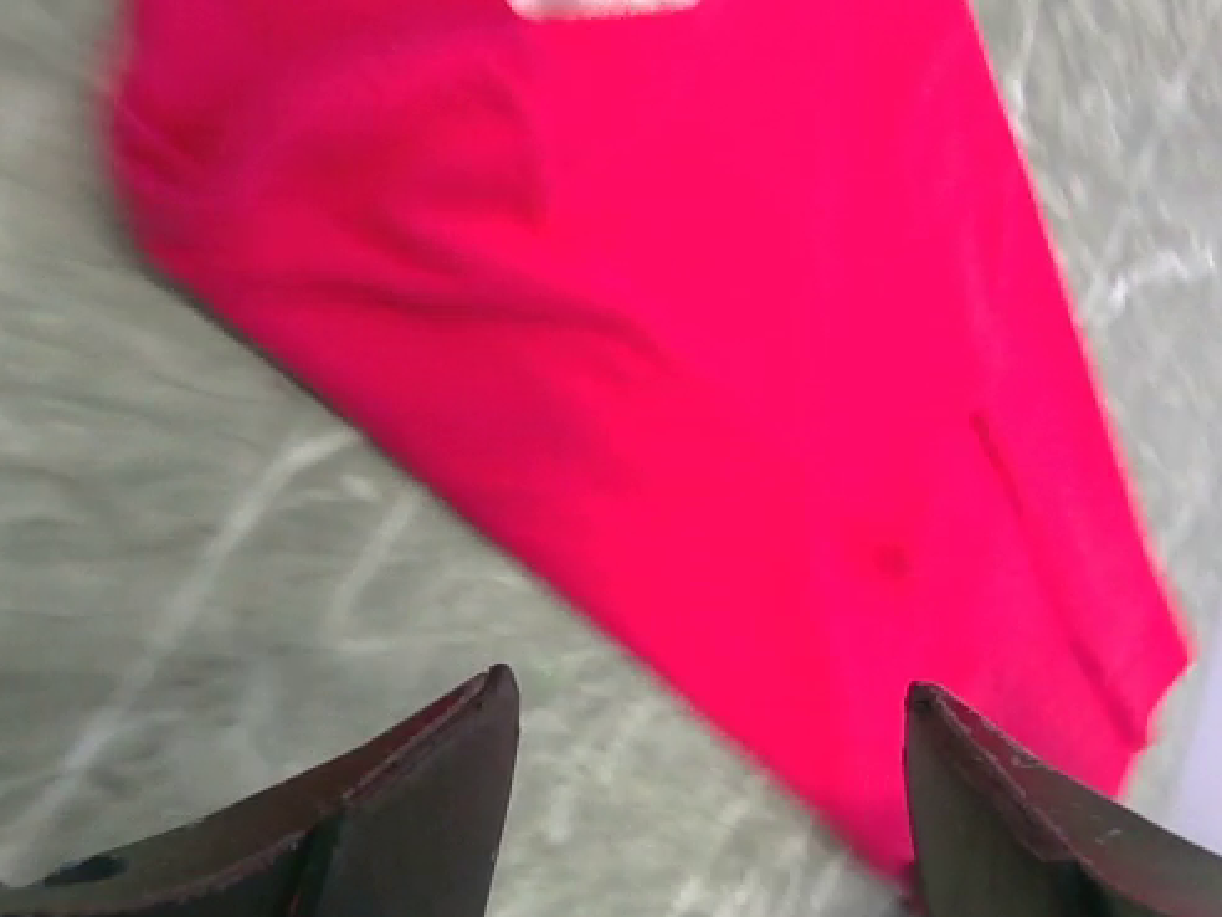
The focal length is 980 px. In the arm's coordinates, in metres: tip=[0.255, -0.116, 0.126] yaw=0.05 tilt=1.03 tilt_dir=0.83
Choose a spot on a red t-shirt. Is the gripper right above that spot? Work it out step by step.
Red t-shirt: pixel (691, 291)
Going straight down, the gripper lands at: (339, 578)
Offset right in the picture ~ 0.106 m
Offset up in the picture ~ 0.068 m
Picture right, in the arm's axes = (cos(yaw), sin(yaw)) = (cos(0.05), sin(0.05)) = (0.999, 0.050)
Picture up, in the arm's axes = (-sin(yaw), cos(yaw)) = (-0.050, 0.999)
Move = offset right * picture right + offset up * picture up = 0.106 * (0.999, 0.050) + 0.068 * (-0.050, 0.999) = (0.102, 0.073) m
New position = tip + move = (0.255, -0.116) + (0.102, 0.073) = (0.357, -0.043) m
Distance to move = sqrt(0.102**2 + 0.073**2) = 0.125 m
Lined up (within 0.02 m)? 0.125 >= 0.02, so no
